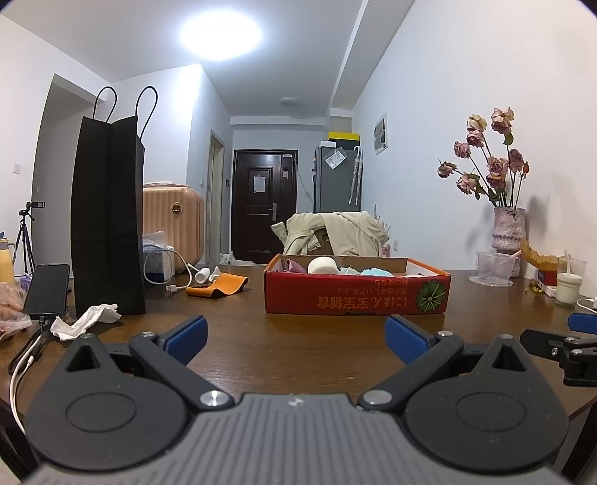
Comparing pixel [420, 154] with pixel [473, 297], the nearer to the camera is pixel [473, 297].
In terms of distance to the camera, between pixel [287, 30] and pixel [455, 183] the larger belongs to pixel [287, 30].
From the camera's viewpoint, the farther of pixel [353, 78] and pixel [240, 115] is pixel [240, 115].
The z-distance from the camera to pixel [297, 303] is 0.45m.
